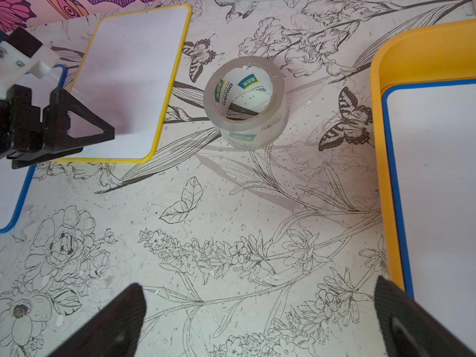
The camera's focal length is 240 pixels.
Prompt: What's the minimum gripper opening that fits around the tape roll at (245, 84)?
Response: Looks like 98 millimeters.

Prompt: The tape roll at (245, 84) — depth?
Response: Roughly 333 millimeters from the viewpoint.

